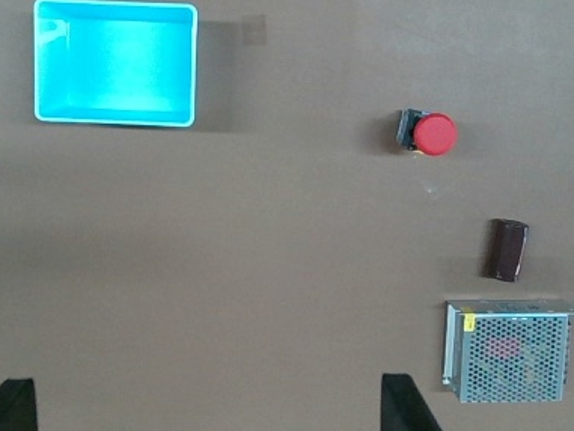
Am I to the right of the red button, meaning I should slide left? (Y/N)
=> N
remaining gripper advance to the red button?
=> 36.8 centimeters
